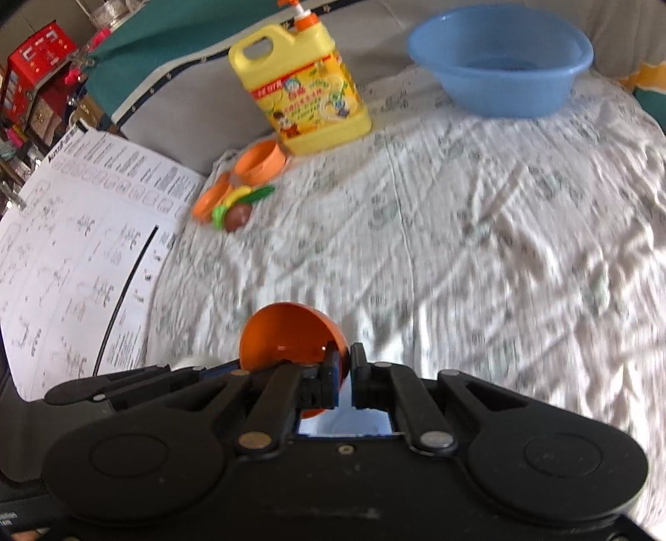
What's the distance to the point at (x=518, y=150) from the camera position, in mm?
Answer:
303 mm
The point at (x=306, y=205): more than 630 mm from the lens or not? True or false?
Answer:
false
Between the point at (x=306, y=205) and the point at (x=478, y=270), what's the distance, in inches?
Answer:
9.4 in
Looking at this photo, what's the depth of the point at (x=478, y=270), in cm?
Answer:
25.7 cm
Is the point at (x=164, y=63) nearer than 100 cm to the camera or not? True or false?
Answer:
true
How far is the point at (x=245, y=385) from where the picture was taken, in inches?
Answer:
3.3 in
